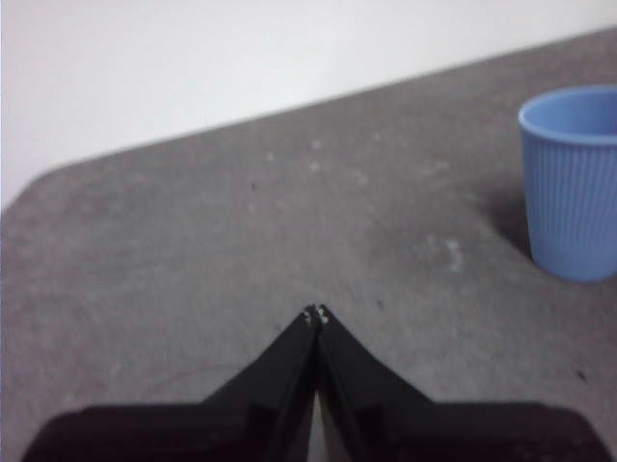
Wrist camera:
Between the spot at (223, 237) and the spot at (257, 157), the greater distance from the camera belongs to the spot at (257, 157).
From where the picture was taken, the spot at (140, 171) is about 24.5 inches away.
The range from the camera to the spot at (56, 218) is 21.2 inches.
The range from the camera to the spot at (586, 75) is 24.0 inches.
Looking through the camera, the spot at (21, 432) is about 10.7 inches away.
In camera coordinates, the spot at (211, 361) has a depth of 11.5 inches.
